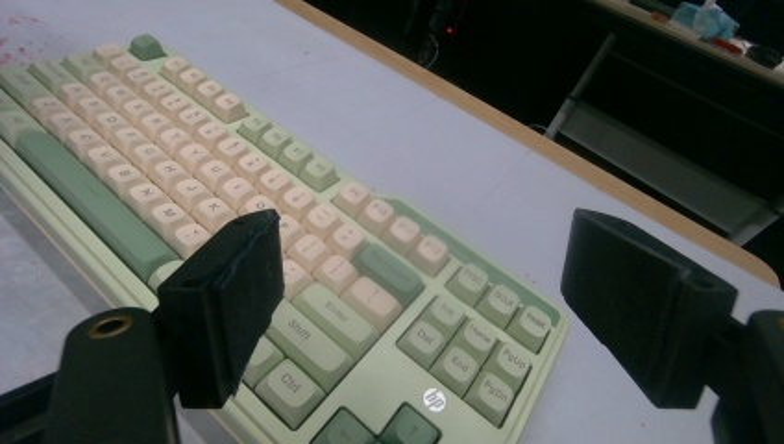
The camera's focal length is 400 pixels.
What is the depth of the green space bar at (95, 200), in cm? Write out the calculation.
True size ≈ 1.7 cm
Edge pixels: (81, 215), (107, 189)
Size in pixels = sqrt((107 - 81)^2 + (215 - 189)^2) = 37 px
Distance from the camera = focal length * true size / size in pixels = 400 * 1.7 / 37 = 18.4 cm
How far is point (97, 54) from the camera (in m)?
0.28
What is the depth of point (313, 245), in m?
0.21
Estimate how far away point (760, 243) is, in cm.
139.7
